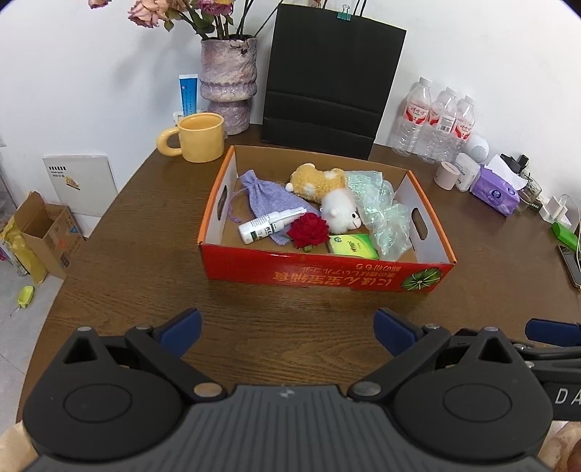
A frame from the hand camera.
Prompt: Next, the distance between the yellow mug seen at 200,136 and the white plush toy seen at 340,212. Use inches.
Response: Straight line: 11.9 in.

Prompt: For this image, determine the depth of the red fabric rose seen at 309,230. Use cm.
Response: Its depth is about 38.2 cm.

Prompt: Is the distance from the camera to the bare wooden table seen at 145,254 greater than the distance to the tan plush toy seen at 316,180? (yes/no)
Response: No

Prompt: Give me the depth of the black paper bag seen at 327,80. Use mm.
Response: Depth: 475 mm.

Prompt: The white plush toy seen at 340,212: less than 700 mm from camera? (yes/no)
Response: Yes

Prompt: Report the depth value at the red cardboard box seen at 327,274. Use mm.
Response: Depth: 325 mm.

